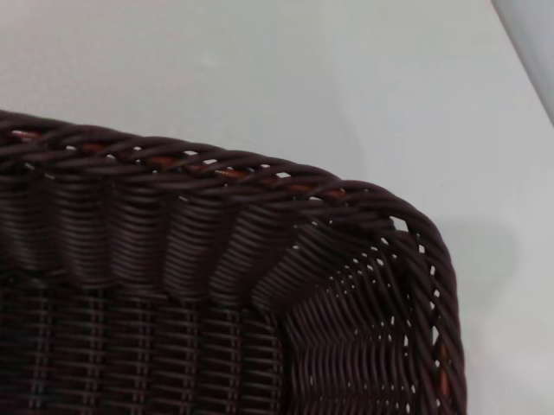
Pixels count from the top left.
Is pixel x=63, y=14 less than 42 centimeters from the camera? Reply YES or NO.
YES.

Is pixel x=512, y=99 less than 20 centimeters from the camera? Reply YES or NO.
NO.

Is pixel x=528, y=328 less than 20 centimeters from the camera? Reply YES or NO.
NO.

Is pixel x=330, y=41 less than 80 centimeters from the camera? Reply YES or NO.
YES.

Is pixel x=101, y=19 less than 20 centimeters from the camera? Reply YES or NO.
NO.

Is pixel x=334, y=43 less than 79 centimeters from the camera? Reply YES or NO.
YES.

